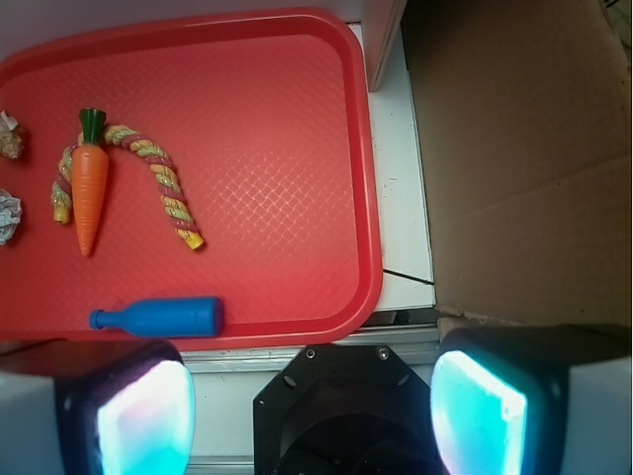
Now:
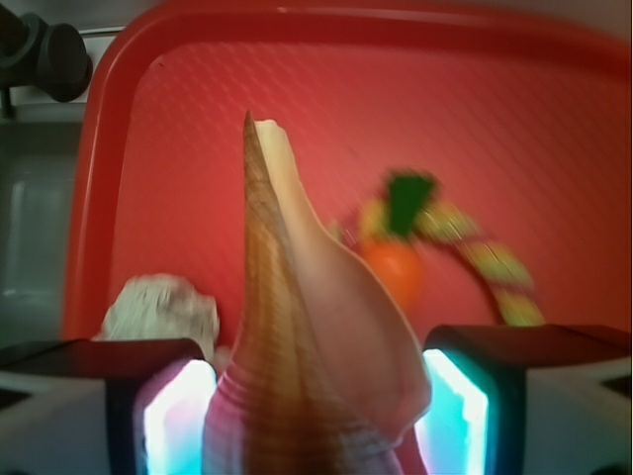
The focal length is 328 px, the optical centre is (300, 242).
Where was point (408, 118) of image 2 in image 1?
[91, 90]
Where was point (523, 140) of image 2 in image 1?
[151, 87]
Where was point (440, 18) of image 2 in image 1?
[98, 36]
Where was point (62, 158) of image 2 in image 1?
out of view
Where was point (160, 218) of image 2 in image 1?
out of view
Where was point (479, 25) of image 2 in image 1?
[117, 34]
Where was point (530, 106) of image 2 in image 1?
[154, 68]
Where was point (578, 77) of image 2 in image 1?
[182, 45]
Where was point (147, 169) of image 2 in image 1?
out of view
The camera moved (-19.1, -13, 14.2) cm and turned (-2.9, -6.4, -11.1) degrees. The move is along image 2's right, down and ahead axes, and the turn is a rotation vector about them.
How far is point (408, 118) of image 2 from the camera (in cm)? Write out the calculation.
Match in image 1: (91, 90)
Lens distortion: too large to triangulate
Estimated depth ~ 16.8 cm
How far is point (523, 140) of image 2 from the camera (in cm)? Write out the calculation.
Match in image 1: (151, 87)
Lens distortion: too large to triangulate
Estimated depth ~ 16.2 cm
